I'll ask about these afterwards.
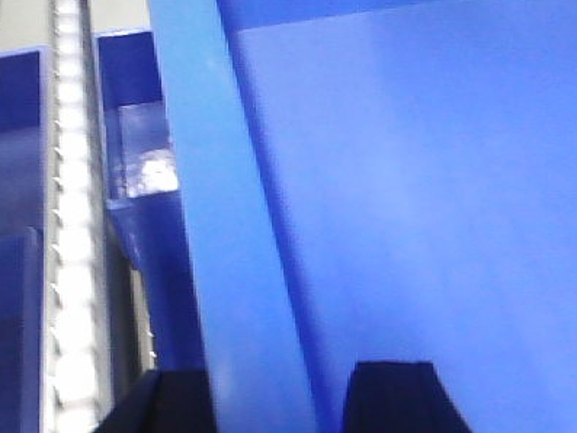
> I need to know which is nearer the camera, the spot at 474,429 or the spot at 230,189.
The spot at 230,189 is nearer the lens.
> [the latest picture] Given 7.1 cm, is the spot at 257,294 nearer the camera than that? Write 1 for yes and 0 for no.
0
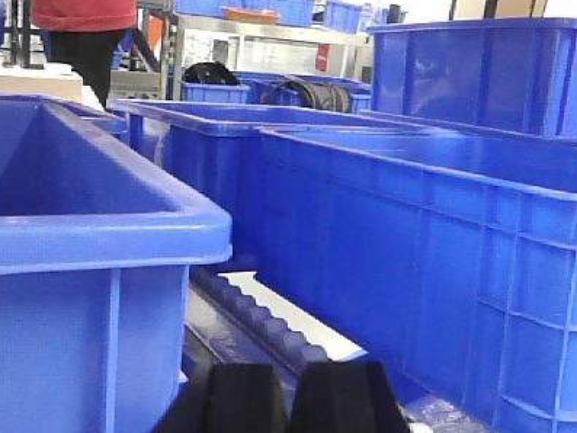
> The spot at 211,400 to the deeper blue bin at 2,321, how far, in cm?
Roughly 16.8 cm.
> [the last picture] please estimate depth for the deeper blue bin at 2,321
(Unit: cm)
24.5 cm or so.
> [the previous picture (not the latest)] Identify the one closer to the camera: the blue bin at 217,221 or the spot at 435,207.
The blue bin at 217,221 is in front.
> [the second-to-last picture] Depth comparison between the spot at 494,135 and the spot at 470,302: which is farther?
The spot at 494,135, I'd say.
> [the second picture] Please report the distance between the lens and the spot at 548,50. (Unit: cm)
It's about 96.8 cm away.
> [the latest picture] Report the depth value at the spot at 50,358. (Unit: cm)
I'd say 25.7 cm.
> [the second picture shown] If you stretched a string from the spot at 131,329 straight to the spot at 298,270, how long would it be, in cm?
Just about 41.7 cm.
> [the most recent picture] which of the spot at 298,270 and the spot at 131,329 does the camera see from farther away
The spot at 298,270, I'd say.
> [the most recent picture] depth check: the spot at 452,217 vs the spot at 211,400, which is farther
It's the spot at 452,217.
